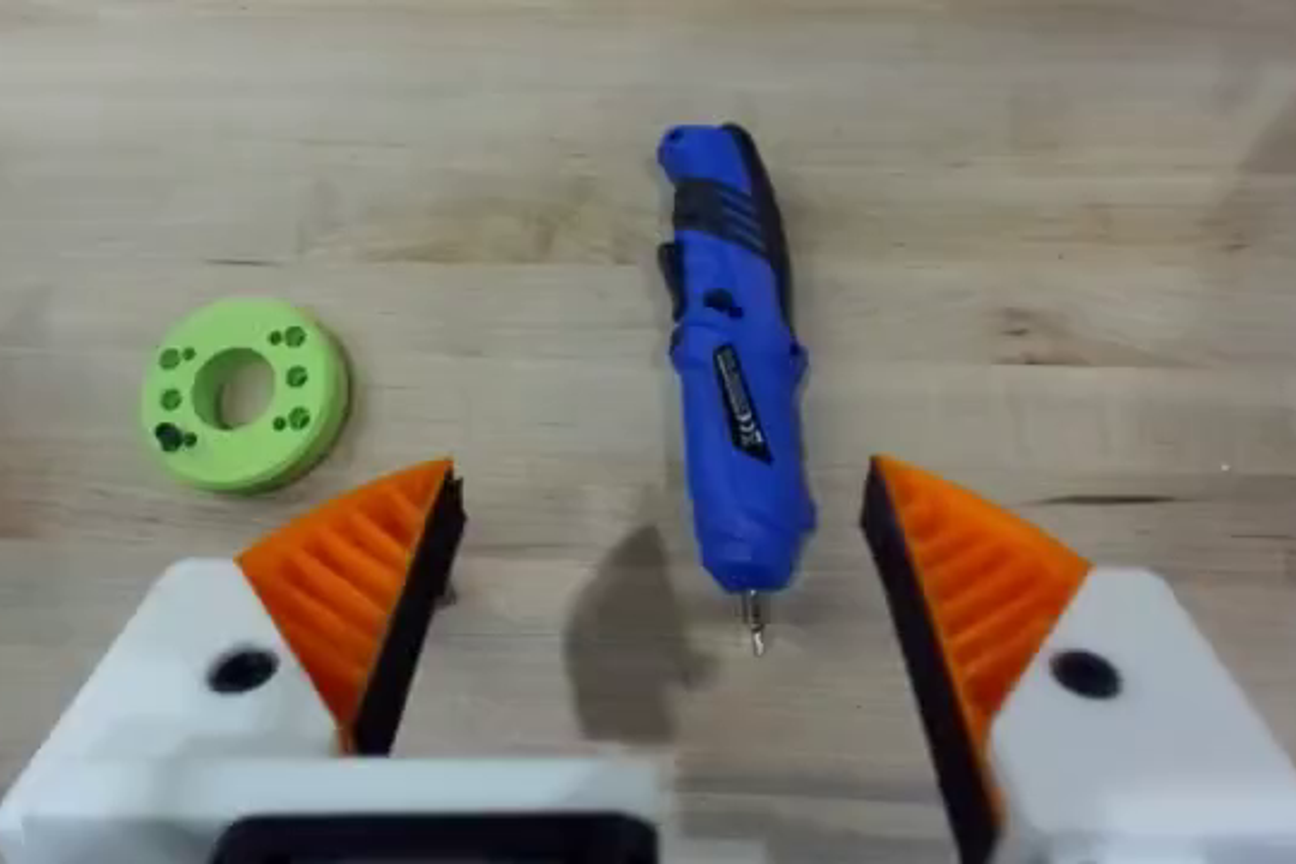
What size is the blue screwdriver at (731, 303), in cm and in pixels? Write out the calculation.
Real span ≈ 20.3 cm
Edges: (707, 125), (770, 593)
Apparent span = √((770 − 707)² + (593 − 125)²) = 472 px
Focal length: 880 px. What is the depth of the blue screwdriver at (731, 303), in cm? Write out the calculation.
Depth = focal length × real span / apparent span = 880 × 20.3 / 472 = 37.8 cm
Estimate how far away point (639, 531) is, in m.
0.381
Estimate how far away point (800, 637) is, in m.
0.365
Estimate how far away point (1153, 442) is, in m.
0.373
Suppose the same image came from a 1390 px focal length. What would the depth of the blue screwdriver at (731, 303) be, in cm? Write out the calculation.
Depth = focal length × real span / apparent span = 1390 × 20.3 / 472 = 59.8 cm
